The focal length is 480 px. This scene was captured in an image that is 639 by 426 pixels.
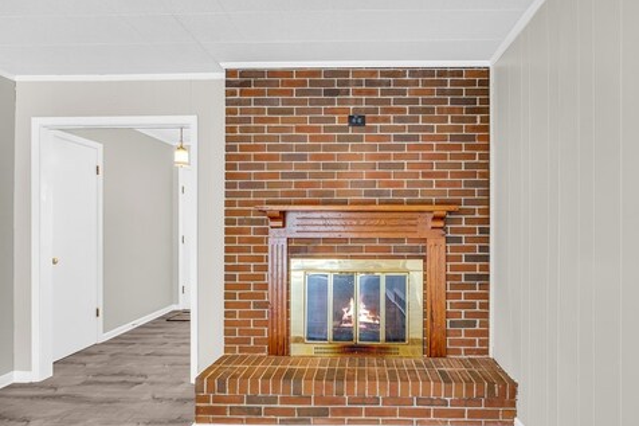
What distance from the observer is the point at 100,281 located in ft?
16.1

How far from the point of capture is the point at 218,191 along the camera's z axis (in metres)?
3.49

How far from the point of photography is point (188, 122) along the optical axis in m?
3.59

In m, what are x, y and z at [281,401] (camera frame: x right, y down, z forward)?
(-0.22, 1.08, 2.77)

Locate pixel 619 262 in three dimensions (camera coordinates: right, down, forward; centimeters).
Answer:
(101, 17, 155)

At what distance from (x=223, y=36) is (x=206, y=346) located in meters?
2.08

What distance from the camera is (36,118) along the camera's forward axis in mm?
3748

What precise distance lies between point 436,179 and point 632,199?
1777 millimetres

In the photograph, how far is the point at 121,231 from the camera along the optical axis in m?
5.39

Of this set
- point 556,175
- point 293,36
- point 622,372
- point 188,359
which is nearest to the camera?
point 622,372

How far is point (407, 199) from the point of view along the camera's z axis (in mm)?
3242

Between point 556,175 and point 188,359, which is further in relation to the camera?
point 188,359

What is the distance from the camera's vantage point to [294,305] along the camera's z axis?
3.31 m

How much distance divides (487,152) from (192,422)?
2525 mm

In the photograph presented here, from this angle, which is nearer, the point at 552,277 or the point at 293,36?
the point at 552,277

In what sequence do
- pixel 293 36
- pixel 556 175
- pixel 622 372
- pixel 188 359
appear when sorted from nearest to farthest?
pixel 622 372
pixel 556 175
pixel 293 36
pixel 188 359

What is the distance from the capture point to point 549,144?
2159 millimetres

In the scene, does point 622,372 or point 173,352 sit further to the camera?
point 173,352

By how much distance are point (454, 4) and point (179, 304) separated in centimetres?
553

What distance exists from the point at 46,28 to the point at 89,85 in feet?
2.92

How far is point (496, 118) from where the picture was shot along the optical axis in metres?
3.10

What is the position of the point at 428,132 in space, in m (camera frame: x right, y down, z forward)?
(0.75, -0.55, 3.23)

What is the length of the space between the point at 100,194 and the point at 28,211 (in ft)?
3.99
